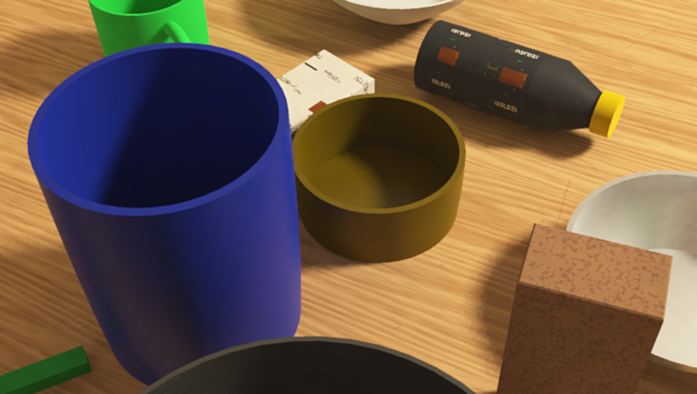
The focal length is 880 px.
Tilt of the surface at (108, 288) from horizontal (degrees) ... 90
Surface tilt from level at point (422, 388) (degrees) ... 88
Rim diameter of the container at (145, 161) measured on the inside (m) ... 0.11
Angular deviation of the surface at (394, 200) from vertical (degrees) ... 90
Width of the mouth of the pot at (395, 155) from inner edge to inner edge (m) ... 0.10
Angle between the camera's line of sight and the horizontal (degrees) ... 46
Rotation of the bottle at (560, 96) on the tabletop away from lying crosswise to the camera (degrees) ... 31
